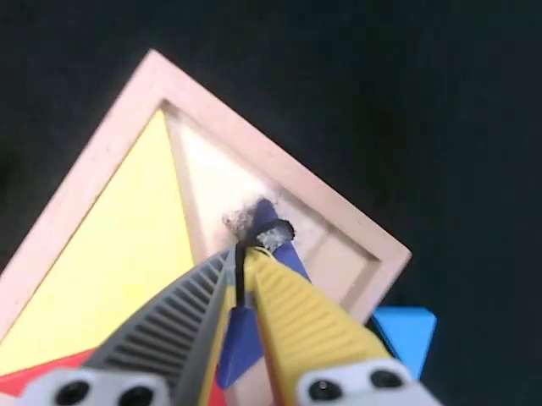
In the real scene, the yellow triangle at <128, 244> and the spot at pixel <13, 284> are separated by 3.4 cm, point to point.
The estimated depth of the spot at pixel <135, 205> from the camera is 11.9 cm.
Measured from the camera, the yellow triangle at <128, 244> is 12.2 cm away.
